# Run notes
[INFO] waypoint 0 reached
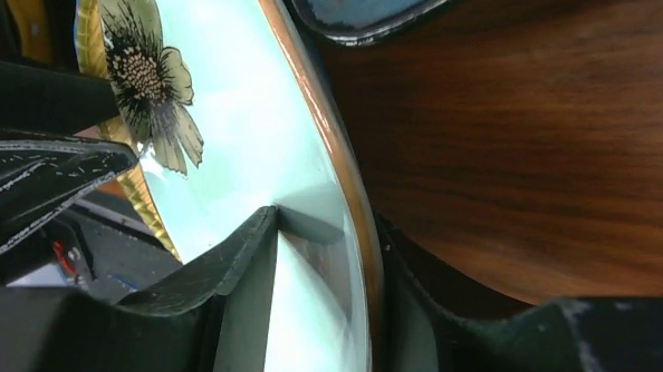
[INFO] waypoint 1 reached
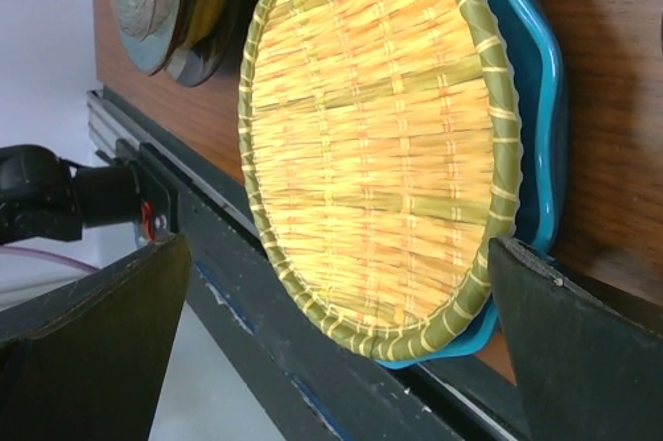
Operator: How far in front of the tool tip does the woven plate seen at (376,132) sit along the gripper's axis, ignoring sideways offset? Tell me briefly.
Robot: I'd say 7.0 cm.
